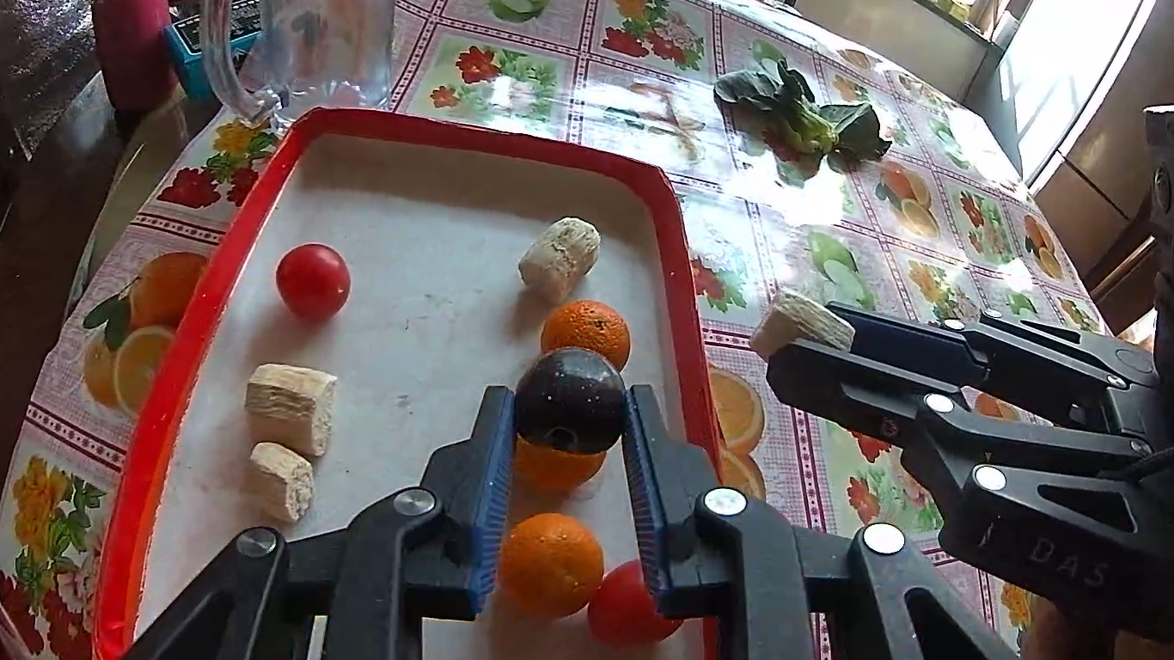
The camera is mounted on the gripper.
### Is a leftward move in the image the correct choice for getting from the dark purple fruit located at (571, 394) to the tomato located at (314, 278)?
Yes

### If an ultrasonic sensor beside the lens pinged both, which echo would return first: the tomato located at (314, 278) or the dark purple fruit located at (571, 394)?
The dark purple fruit

### Which would a vertical shutter slit moving right-to-left across the frame expose first, the tomato located at (314, 278) or the dark purple fruit located at (571, 394)?
The dark purple fruit

